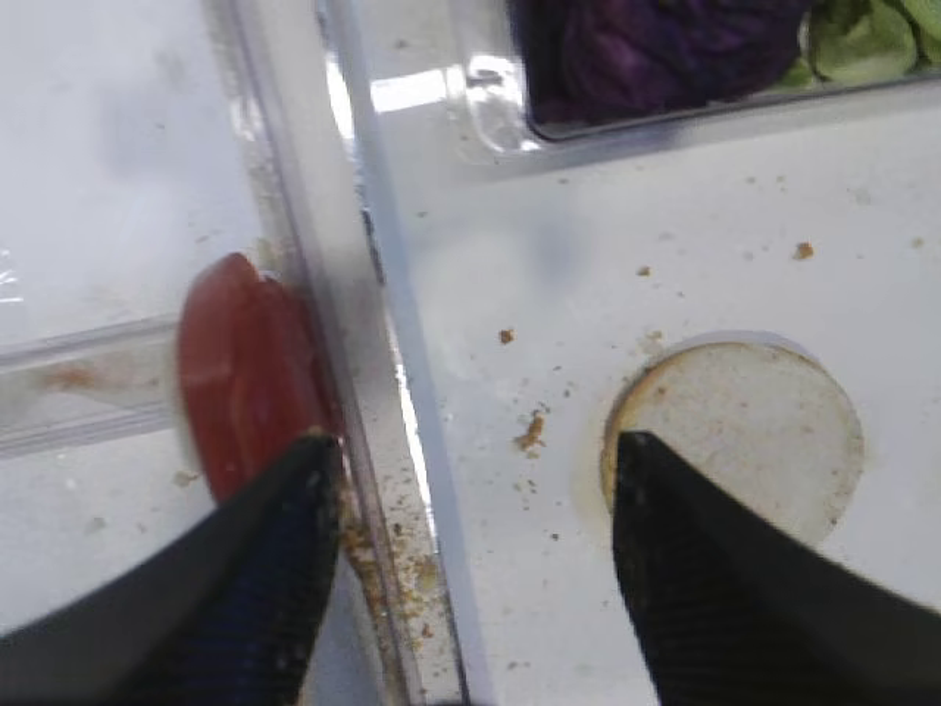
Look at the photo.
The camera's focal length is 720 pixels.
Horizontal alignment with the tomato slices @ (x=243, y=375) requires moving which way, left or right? left
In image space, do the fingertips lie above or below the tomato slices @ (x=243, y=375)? below
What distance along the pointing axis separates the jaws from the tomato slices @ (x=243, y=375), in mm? ~54 mm
